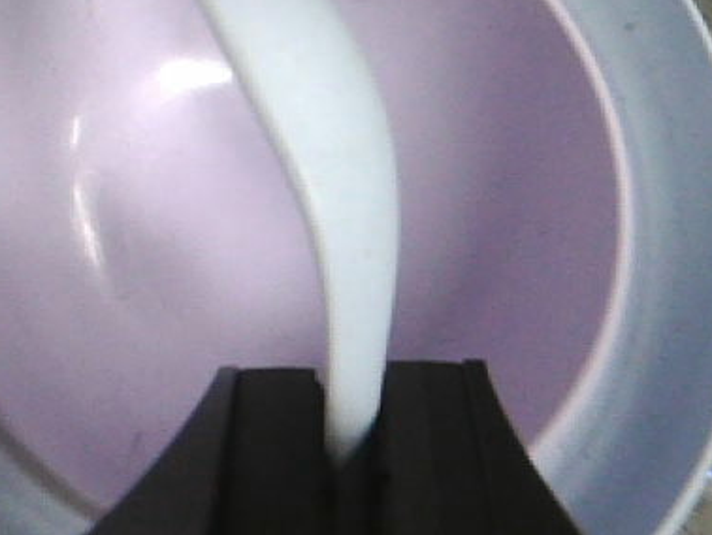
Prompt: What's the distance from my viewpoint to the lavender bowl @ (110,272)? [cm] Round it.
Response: Maybe 21cm.

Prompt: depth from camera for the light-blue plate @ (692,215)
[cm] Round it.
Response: That's 23cm.

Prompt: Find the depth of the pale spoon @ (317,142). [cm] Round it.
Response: Estimated at 11cm.

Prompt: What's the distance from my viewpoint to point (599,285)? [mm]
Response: It's 183mm away.

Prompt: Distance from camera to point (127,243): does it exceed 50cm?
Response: no

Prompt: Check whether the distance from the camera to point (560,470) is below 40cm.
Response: yes

